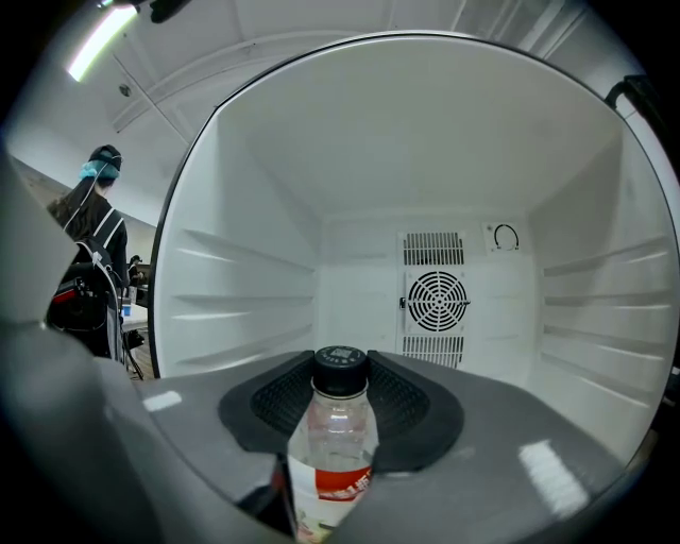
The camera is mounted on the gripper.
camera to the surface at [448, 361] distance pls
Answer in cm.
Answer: 18.4 cm
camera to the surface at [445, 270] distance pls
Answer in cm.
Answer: 19.9 cm
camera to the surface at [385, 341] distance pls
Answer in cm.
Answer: 21.2 cm
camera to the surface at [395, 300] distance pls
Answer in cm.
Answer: 21.4 cm
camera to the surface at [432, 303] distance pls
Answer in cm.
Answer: 19.7 cm
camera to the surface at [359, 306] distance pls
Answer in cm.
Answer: 22.7 cm
